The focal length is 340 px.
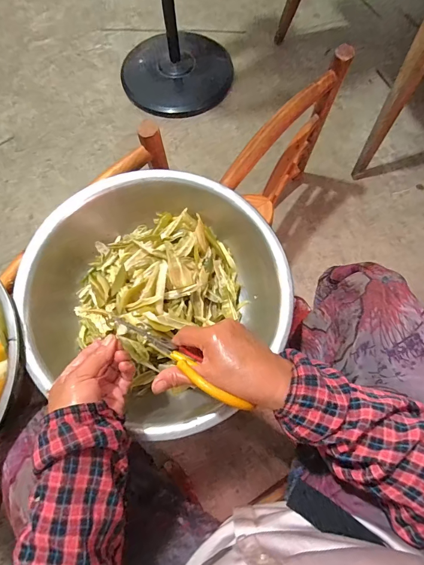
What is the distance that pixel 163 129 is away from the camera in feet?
3.754

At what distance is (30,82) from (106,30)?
0.375m

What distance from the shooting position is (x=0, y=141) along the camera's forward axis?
45.29 inches

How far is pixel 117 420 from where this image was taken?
332 mm

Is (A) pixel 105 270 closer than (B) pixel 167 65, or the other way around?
(A) pixel 105 270

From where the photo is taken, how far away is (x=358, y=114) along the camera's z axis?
1.142 meters

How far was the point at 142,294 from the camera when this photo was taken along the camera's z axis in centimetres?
47.0

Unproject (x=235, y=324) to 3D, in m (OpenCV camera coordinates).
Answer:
(0.025, 0.045, 0.362)

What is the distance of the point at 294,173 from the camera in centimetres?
104.1

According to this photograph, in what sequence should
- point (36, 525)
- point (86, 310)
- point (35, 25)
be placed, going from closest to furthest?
point (36, 525)
point (86, 310)
point (35, 25)

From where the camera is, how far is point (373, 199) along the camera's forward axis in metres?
1.065

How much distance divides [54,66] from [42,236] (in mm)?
1151

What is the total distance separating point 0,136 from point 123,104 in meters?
0.430

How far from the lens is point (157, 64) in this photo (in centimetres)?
122.9

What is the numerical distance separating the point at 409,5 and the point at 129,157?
4.721ft

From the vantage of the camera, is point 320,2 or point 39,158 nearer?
point 39,158

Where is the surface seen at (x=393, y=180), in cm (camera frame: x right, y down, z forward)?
(57.0, -32.1, 107.1)

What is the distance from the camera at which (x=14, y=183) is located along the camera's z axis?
109.3 centimetres

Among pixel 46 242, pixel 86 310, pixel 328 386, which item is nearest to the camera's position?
pixel 328 386

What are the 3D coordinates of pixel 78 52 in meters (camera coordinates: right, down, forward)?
(-0.510, -0.878, 1.298)

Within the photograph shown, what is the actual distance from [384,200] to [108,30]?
4.057ft

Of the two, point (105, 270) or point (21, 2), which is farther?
point (21, 2)

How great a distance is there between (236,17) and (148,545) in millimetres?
1648
